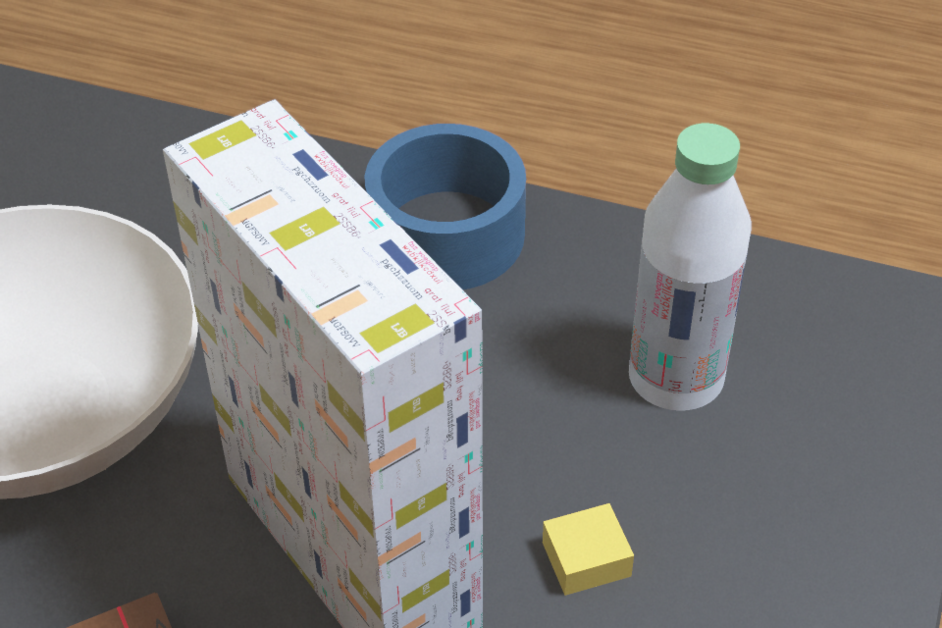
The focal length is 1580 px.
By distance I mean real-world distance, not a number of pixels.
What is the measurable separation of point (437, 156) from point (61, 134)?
0.834 ft

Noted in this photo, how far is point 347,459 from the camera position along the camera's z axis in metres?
0.645

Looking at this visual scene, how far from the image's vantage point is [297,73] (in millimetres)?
2067

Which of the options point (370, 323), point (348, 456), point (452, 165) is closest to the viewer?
point (370, 323)

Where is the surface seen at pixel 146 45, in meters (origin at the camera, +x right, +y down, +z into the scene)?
(-0.433, -0.358, 2.108)

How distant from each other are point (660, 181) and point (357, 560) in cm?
128.4

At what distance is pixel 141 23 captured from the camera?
2.141 metres

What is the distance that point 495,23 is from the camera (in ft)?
7.007

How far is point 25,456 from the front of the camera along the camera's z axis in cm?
84.7

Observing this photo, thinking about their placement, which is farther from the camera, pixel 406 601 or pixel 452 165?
pixel 452 165

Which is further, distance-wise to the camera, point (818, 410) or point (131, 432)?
point (818, 410)

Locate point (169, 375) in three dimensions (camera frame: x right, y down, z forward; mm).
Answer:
(-164, 33, 856)

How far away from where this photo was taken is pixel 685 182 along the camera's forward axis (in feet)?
2.522

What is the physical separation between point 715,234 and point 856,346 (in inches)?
6.66

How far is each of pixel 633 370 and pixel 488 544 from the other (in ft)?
0.440

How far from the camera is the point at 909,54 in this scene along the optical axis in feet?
6.839

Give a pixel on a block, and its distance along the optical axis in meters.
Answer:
(587, 549), 0.787 meters

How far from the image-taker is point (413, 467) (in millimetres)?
645
